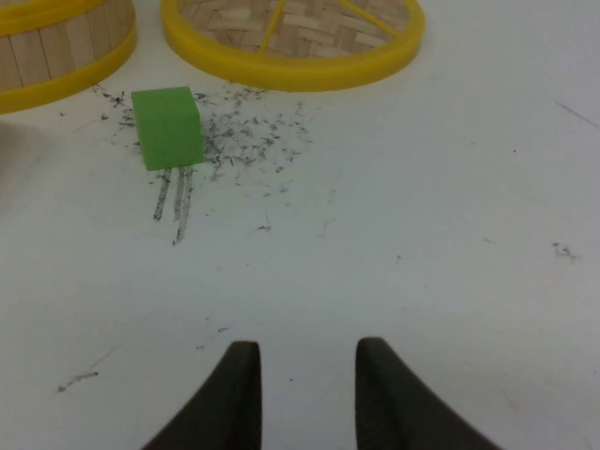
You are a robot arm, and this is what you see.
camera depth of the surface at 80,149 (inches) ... 13.8
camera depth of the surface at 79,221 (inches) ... 11.9
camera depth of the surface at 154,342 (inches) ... 9.8
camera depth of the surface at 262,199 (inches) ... 12.9
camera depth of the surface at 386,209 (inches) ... 12.9
